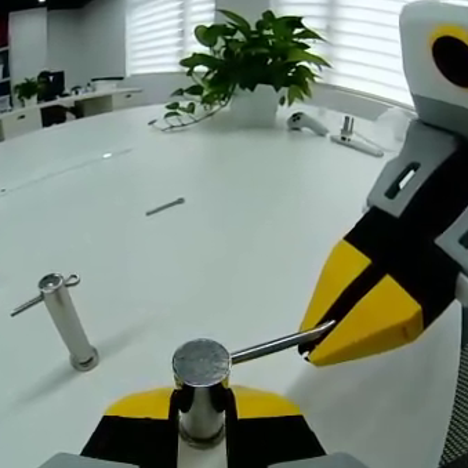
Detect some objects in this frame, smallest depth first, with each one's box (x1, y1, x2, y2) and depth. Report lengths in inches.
- green potted plant: [164, 10, 330, 128]; 24.5 in
- green potted plant: [15, 77, 40, 106]; 91.9 in

